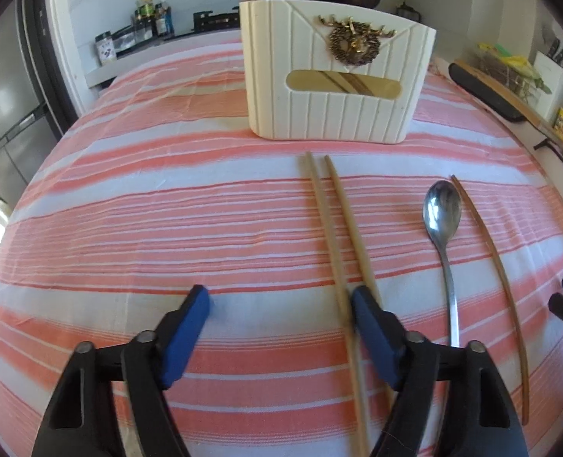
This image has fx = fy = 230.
how about the spot at [156, 241], is it farther than 30 cm from the camera
Answer:
No
distance the spot at [156, 241] and the spot at [429, 371]
[centimetres]
Answer:
roughly 15.5 cm
is the camera less than 9.2 cm away from the spot at [329, 87]
Answer:
No
